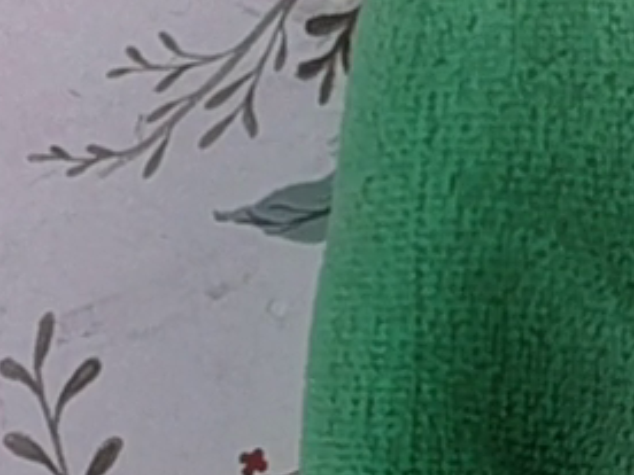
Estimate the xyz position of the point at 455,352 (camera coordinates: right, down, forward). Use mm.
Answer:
(13, 11, 72)

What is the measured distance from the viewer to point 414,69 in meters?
0.079

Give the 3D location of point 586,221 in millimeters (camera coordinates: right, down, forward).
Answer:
(25, -2, 70)

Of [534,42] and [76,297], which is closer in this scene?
[534,42]

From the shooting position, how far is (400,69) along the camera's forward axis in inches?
3.16

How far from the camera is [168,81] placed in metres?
0.107

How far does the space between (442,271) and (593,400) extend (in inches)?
0.74

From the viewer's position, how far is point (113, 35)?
10.7 centimetres

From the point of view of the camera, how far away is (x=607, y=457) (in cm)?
6.9

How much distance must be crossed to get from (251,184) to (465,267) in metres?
0.043

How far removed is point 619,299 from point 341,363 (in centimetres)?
2.8

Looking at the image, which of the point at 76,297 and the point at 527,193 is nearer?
the point at 527,193

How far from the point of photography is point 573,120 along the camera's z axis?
71 millimetres

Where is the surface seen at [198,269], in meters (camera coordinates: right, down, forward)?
(-0.016, 0.004, 0.106)

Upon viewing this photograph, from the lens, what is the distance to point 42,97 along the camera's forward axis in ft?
0.343

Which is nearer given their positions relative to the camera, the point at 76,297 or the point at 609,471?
the point at 609,471

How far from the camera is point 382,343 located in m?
0.075

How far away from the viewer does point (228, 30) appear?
109mm

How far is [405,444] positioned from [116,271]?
0.164 feet

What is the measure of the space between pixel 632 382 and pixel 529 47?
0.112 feet
